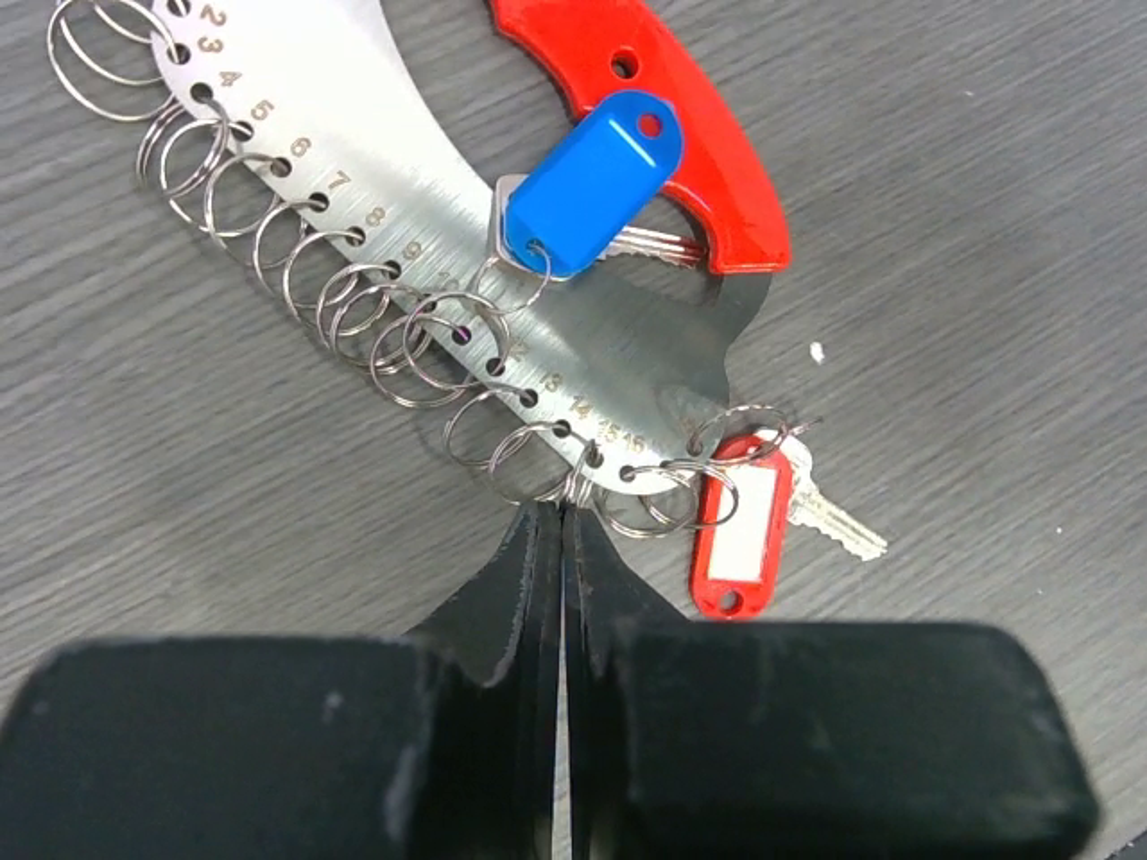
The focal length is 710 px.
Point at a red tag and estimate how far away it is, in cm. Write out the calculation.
Pixel: (739, 531)
Opposite edges: (697, 527), (784, 539)
Span in pixels = √((784 - 697)² + (539 - 527)²) = 88 px
Real span ≈ 2.3 cm
Distance from the camera = focal length · real span / span in pixels = 710 · 2.3 / 88 = 18.6 cm
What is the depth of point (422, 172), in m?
0.152
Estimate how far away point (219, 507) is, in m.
0.152
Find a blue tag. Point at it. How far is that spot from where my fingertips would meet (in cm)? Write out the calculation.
Where the fingertips would meet: pixel (559, 520), depth ≈ 14.9 cm
Blue tag: pixel (592, 185), depth ≈ 15.0 cm
Forward = object depth - fingertip depth = 15.0 - 14.9 = 0.1 cm
Right of the fingertips ≈ 0.7 cm
Down from the fingertips ≈ -7.1 cm
Straight-line distance = √(forward² + right² + down²) = √(0.1² + 0.7² + (-7.1)²) = 7.1 cm
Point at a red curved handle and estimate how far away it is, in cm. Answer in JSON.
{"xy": [690, 126], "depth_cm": 16.0}
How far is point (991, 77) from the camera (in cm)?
18.6
